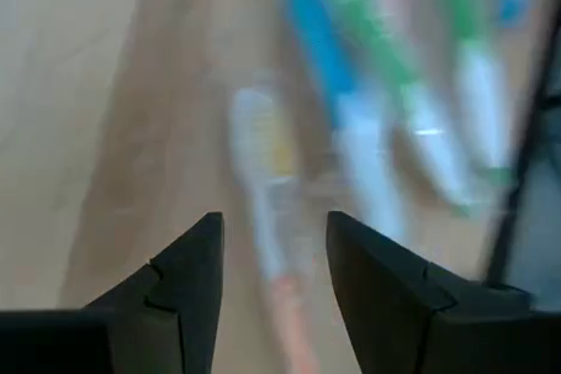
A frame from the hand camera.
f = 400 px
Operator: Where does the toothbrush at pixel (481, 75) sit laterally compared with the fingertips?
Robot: 3.7 in right
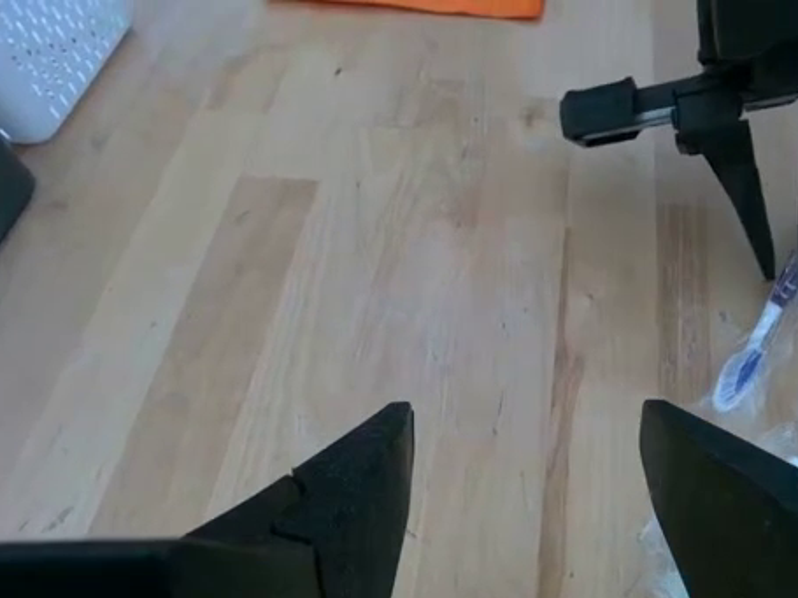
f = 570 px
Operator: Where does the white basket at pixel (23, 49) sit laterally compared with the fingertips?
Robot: 10.2 in left
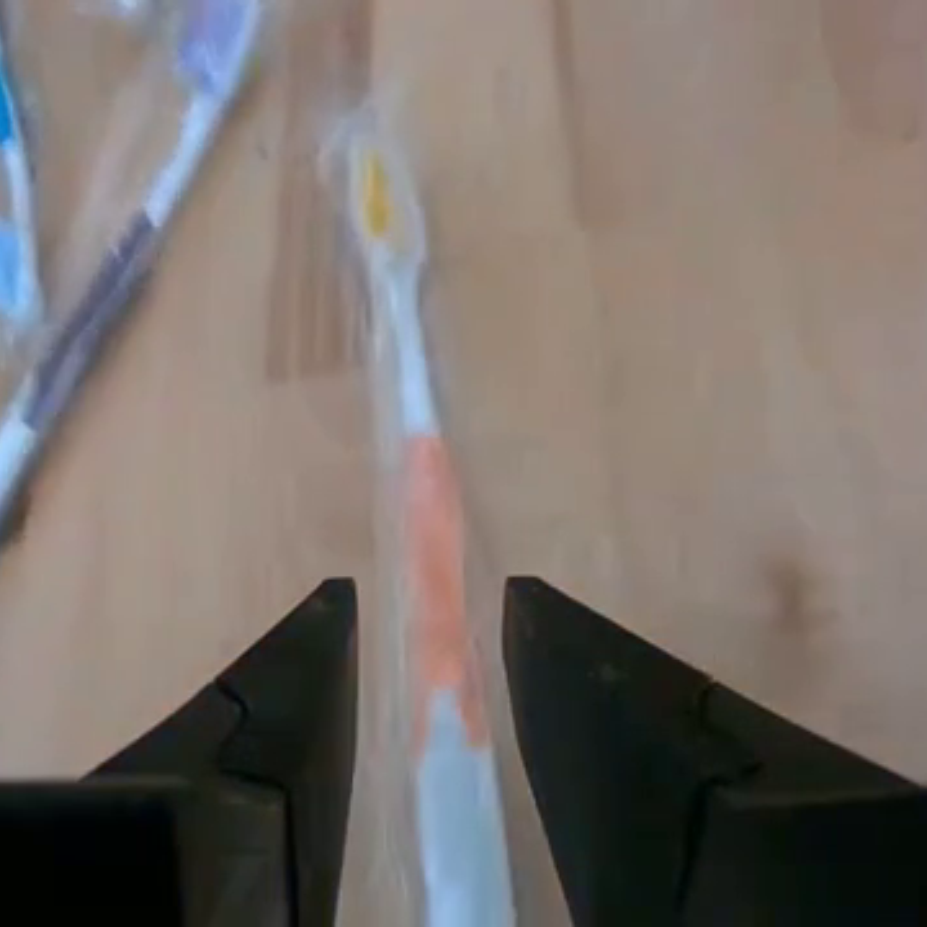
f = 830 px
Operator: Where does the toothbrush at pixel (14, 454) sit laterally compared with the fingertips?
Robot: 3.7 in left
